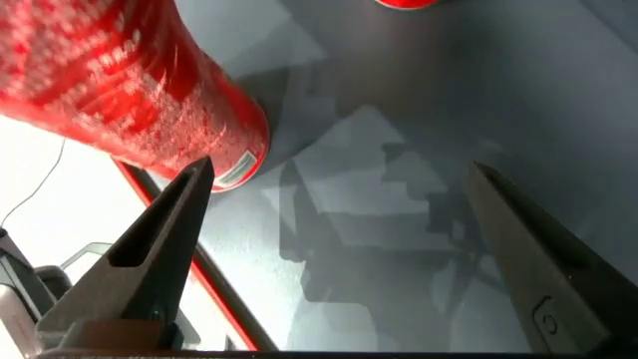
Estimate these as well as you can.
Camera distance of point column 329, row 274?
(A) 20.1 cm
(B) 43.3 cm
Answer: A
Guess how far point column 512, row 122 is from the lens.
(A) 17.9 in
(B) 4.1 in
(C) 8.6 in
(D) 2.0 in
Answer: C
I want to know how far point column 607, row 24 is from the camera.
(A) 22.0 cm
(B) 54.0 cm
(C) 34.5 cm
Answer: A
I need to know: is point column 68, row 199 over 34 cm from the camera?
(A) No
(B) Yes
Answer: A
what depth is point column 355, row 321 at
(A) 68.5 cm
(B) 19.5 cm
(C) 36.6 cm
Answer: B
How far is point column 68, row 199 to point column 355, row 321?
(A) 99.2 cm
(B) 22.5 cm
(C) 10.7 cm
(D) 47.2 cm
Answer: B
